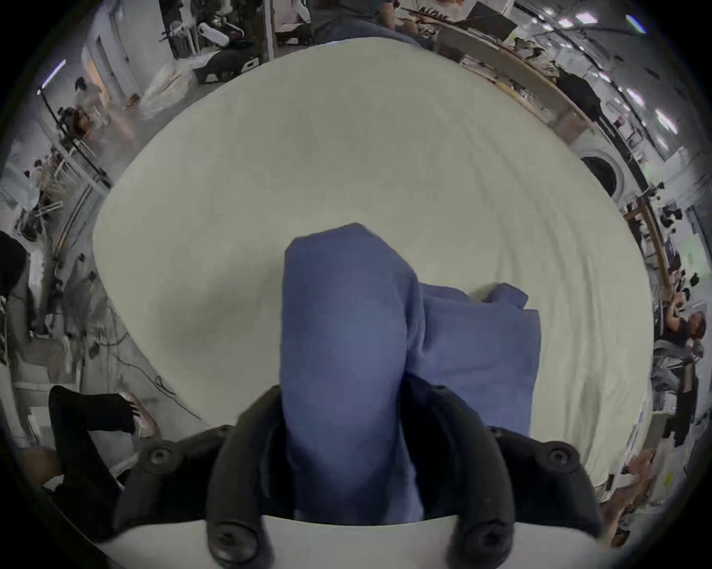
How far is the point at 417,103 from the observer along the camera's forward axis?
209 mm

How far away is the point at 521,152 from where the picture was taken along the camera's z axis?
21.5 centimetres
